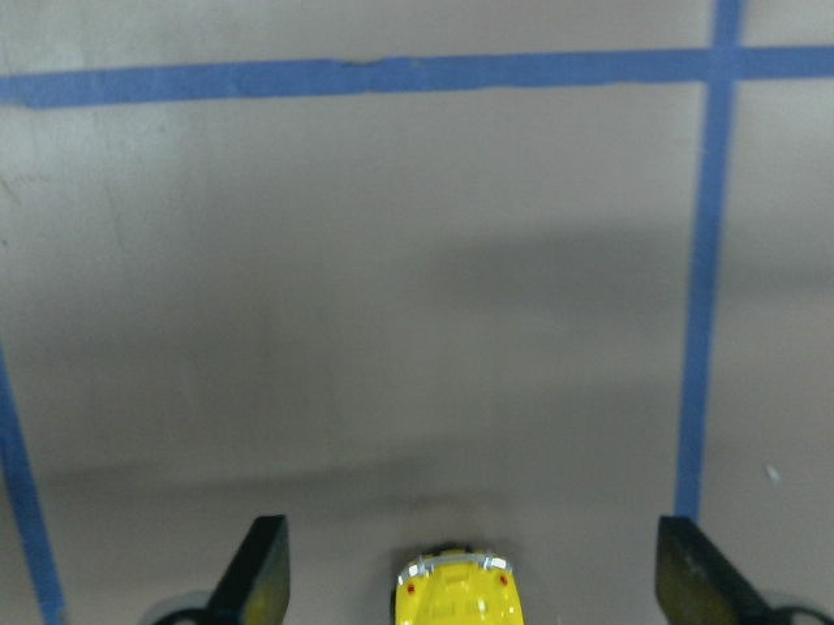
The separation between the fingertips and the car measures 2.2 inches.
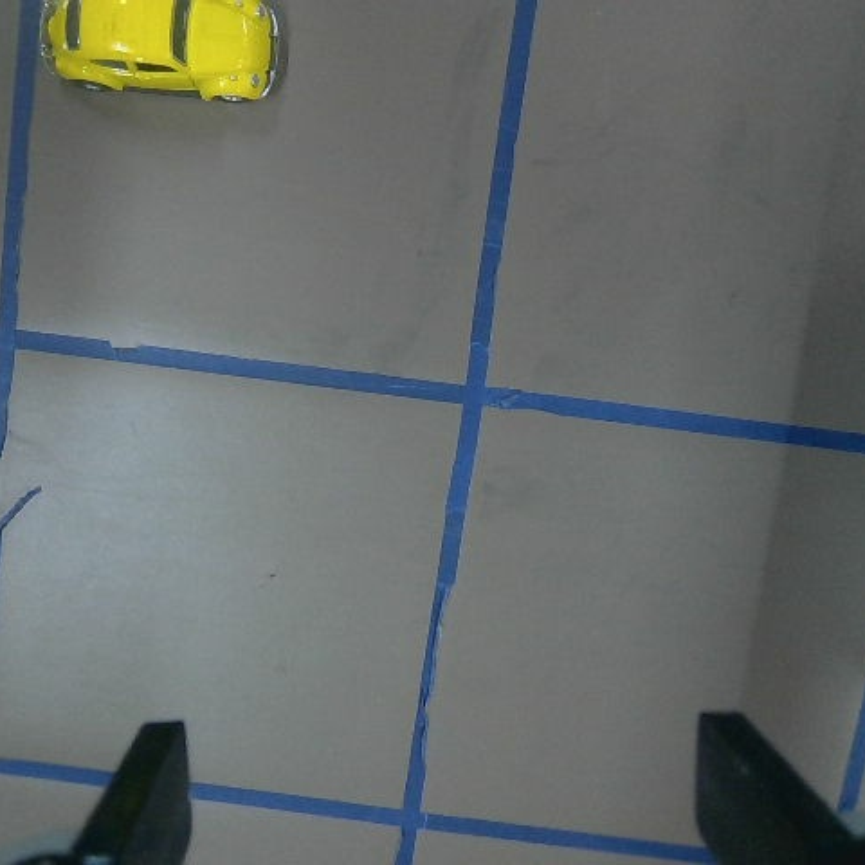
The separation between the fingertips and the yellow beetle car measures 13.6 inches.
